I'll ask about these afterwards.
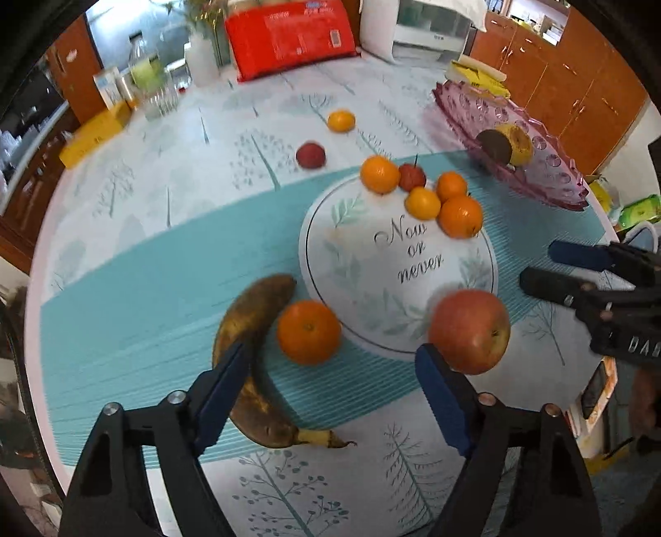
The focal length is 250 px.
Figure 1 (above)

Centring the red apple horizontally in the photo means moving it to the left.
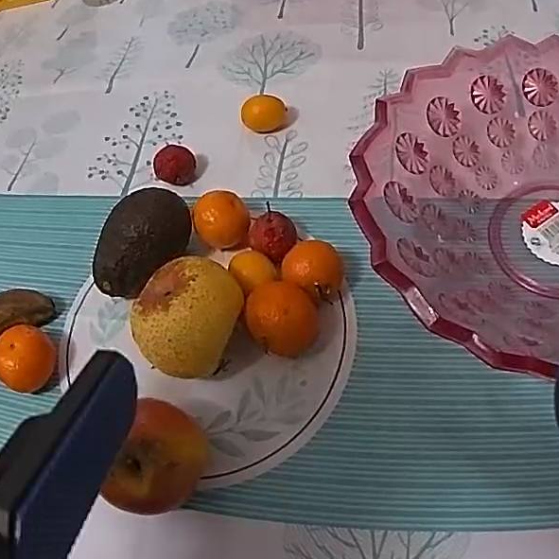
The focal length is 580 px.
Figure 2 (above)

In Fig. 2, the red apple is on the left.
